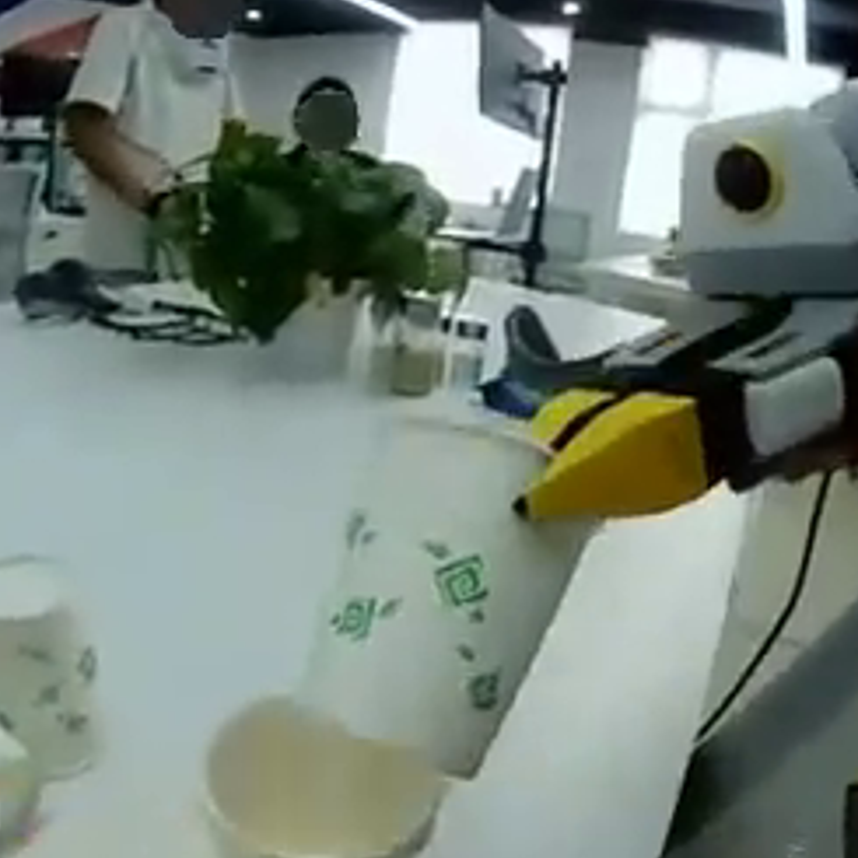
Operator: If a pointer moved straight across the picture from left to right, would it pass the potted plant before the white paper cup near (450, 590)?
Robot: Yes
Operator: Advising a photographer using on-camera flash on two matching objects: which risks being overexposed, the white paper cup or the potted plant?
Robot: The white paper cup
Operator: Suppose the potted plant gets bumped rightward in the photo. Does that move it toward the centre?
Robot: Yes
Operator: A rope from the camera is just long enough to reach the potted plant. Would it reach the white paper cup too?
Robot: Yes
